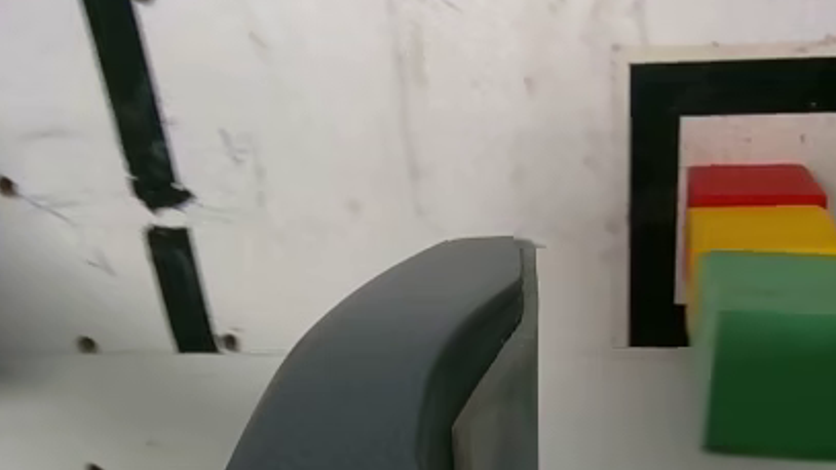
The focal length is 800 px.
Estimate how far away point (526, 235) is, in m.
0.302
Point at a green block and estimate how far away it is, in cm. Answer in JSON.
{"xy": [793, 327], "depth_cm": 18.4}
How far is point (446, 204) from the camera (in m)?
0.300
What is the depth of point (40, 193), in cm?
31.5
